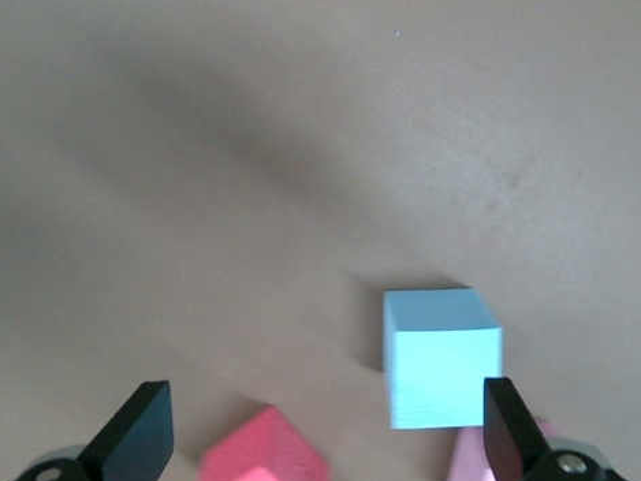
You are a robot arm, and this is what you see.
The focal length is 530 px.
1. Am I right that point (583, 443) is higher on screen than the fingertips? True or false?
False.
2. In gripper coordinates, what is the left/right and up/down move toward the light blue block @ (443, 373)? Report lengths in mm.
Right by 57 millimetres and down by 53 millimetres.
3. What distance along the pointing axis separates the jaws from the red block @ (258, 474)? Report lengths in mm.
125 millimetres.
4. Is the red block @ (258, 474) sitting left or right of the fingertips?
Left.
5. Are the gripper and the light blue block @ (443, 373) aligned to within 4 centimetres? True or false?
False.
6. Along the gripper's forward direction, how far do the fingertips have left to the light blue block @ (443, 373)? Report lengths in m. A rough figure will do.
0.12 metres.
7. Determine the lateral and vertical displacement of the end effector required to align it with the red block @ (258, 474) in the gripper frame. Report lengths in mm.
Left by 48 millimetres and down by 115 millimetres.
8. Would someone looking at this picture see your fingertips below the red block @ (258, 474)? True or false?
False.
